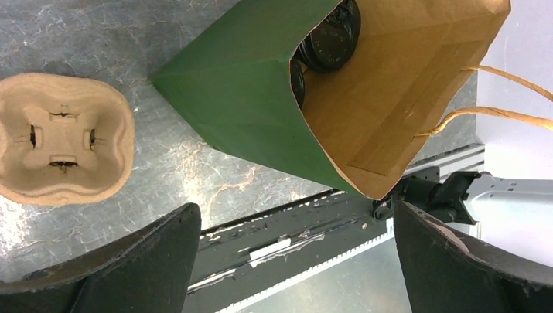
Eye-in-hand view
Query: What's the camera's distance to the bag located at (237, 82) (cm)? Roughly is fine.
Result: 21
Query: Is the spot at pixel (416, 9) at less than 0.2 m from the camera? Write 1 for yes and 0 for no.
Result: 0
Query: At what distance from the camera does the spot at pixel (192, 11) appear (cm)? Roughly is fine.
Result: 40
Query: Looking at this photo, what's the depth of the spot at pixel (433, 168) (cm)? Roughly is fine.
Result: 69
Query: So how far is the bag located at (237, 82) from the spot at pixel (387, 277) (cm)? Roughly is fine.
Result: 58
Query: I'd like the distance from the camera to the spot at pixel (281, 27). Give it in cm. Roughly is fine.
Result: 20
